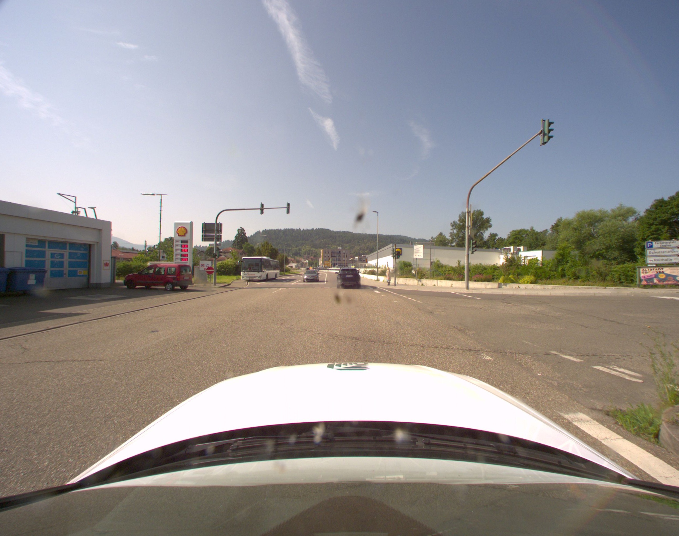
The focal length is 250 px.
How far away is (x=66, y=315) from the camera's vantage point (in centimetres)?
848

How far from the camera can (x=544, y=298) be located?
1106 centimetres

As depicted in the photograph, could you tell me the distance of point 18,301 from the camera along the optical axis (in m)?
10.5

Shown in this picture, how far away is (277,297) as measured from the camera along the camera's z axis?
13547 mm

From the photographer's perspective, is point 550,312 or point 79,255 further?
point 79,255

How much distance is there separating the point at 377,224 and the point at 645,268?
68.7ft

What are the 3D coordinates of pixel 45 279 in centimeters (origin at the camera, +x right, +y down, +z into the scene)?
(-1497, 65, 1275)

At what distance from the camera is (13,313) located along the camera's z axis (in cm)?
860

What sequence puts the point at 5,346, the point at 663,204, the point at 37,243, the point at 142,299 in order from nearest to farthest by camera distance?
the point at 5,346 < the point at 142,299 < the point at 37,243 < the point at 663,204

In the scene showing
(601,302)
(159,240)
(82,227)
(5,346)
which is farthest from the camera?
(159,240)

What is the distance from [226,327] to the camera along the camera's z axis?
6.85 meters

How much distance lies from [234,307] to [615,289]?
17.4m

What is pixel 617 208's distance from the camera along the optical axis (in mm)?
53202

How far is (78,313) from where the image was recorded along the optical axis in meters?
8.93

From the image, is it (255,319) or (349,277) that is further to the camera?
(349,277)

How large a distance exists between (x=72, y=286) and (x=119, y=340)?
15075 mm

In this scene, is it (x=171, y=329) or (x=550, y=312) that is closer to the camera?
(x=171, y=329)

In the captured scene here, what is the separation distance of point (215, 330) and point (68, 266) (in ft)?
52.3

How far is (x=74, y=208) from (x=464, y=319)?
23.9 m

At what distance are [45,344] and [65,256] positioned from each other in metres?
14.1

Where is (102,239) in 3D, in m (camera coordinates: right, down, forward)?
(-15.64, -1.75, 16.41)

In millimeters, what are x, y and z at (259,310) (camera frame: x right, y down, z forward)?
(-3118, 1616, 9362)

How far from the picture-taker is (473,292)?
1446 cm
